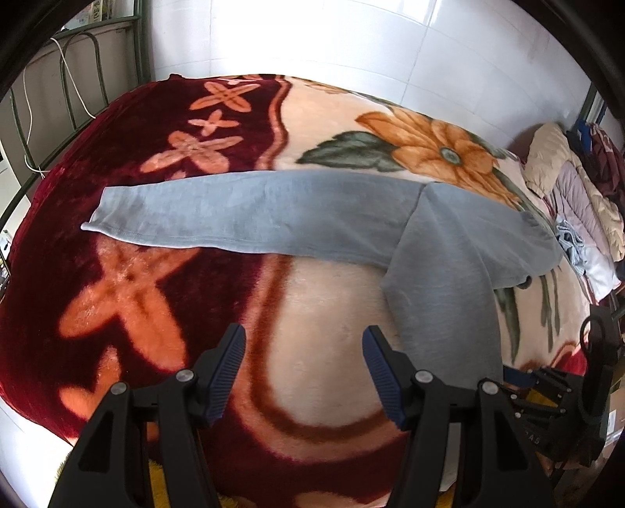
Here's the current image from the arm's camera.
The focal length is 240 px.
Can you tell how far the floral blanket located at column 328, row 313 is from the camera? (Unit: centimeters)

Roughly 20.0 centimetres

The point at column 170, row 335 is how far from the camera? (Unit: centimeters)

Roughly 16.7 centimetres

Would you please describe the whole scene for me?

A bed covered with a thick, patterned blanket in dark red, cream and orange fills most of the view, with a grey piece of fabric that looks like a garment laid out on top. Black gripper fingers reach in from the bottom, and more fabric is piled at the right edge. Pale tiled surfaces and a metal bed frame can be seen in the background.

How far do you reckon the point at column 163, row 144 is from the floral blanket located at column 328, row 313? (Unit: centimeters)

Roughly 36.9 centimetres

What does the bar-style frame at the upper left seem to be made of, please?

Painted metal

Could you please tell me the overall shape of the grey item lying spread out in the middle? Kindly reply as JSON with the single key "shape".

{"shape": "roughly T-shaped"}

